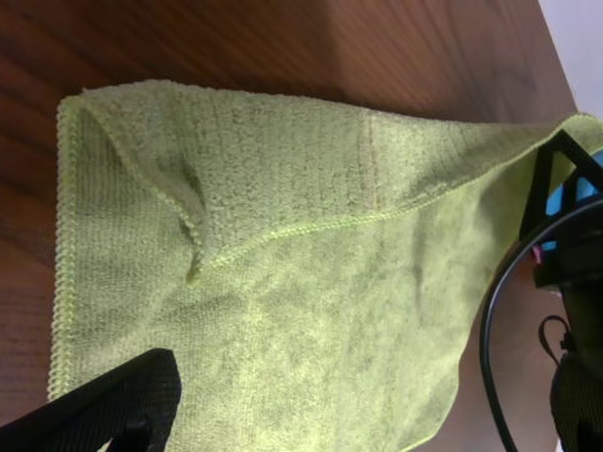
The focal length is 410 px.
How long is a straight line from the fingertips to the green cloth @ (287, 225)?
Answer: That's about 108 millimeters.
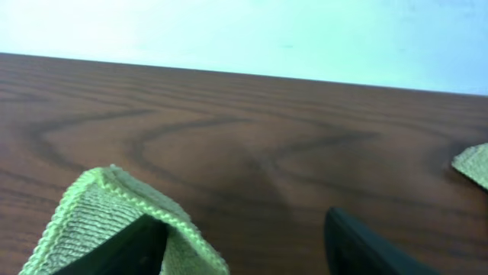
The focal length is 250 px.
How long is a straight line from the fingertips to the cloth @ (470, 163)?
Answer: That's about 185 millimeters.
